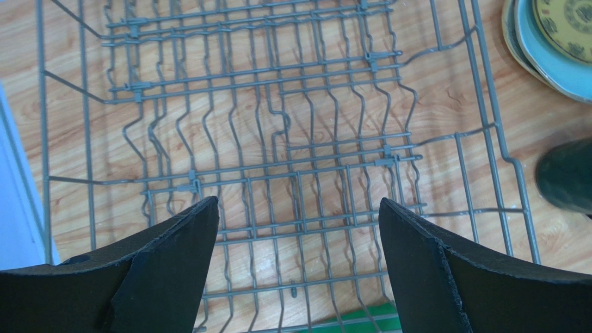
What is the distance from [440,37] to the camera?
34.8cm

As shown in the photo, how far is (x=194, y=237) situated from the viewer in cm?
11.5

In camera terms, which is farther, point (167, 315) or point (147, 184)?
point (147, 184)

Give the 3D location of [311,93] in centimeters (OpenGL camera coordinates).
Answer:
(1.3, 9.4, -37.3)

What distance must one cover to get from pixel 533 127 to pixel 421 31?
185 millimetres

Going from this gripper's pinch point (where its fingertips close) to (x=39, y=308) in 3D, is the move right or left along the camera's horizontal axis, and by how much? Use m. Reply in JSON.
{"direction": "left", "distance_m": 0.044}

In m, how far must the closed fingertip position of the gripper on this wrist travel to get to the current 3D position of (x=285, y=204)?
0.21

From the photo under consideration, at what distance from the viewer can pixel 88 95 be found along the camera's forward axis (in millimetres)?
344

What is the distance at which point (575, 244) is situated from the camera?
355mm

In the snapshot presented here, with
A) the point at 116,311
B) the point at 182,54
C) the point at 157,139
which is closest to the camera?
the point at 116,311

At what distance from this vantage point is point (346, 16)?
382 millimetres

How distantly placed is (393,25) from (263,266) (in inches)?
13.43

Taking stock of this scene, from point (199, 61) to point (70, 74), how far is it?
16.2 cm

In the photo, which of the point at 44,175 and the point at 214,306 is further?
the point at 214,306

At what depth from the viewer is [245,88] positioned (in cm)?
37.3

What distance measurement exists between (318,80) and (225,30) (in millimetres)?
134

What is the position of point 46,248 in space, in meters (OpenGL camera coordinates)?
(-0.234, -0.073, -0.275)

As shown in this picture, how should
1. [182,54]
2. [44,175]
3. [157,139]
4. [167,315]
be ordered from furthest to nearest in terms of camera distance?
[182,54] → [157,139] → [44,175] → [167,315]

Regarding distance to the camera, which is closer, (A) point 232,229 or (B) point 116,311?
(B) point 116,311

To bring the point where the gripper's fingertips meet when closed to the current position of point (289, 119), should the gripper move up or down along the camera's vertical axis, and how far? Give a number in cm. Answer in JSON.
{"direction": "up", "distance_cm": 8.1}

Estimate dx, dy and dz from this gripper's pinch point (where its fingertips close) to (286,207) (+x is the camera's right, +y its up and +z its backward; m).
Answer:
(-0.015, -0.027, -0.208)

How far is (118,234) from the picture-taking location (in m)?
0.35

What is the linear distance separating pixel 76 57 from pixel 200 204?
378mm

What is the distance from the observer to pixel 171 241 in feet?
0.31

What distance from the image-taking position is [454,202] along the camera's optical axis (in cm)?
36.0

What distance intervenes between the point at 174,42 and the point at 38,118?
0.19 meters

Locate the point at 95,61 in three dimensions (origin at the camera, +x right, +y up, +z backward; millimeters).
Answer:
(-258, 136, -375)
